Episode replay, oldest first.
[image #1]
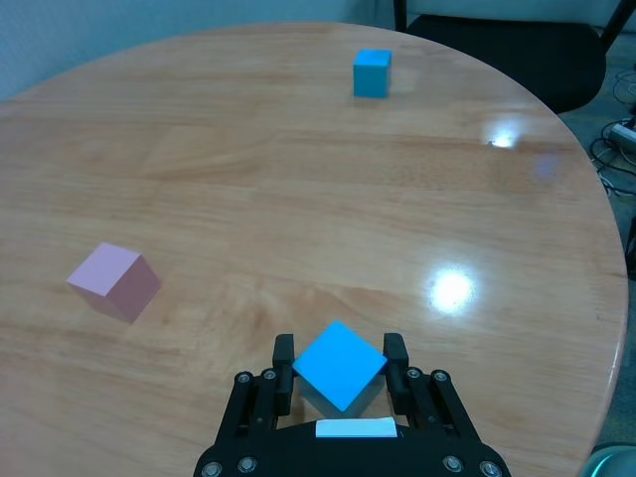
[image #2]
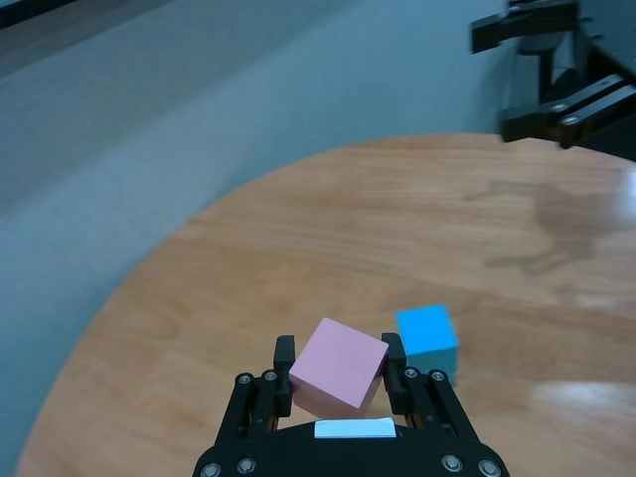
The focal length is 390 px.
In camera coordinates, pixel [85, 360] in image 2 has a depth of thirty-five centimetres.
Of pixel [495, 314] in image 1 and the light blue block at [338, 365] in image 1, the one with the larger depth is pixel [495, 314] in image 1.
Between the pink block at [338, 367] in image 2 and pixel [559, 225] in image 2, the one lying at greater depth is pixel [559, 225] in image 2.
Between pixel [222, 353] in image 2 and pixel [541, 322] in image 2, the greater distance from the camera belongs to pixel [222, 353] in image 2.
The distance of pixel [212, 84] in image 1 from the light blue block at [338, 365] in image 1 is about thirty-five centimetres.
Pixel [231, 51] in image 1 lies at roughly forty-five centimetres from the camera.
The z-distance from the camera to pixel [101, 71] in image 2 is thirty-six centimetres.
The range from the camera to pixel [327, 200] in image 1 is twenty-eight centimetres.
